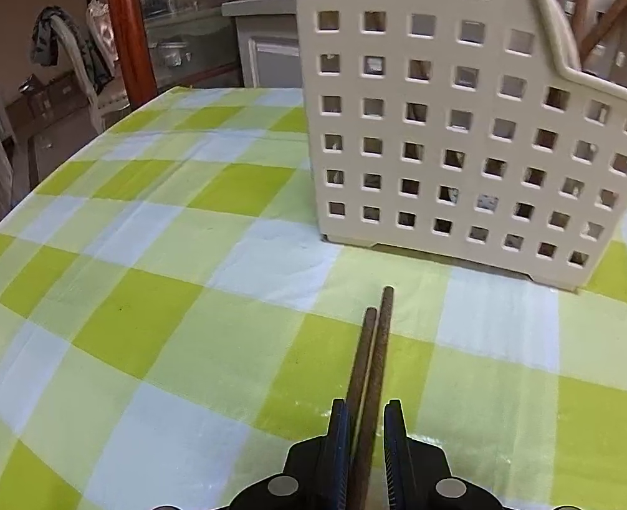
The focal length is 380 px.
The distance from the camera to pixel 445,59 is 118 mm.
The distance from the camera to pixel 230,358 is 155 mm.
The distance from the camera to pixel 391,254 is 192 mm.
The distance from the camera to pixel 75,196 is 292 mm.
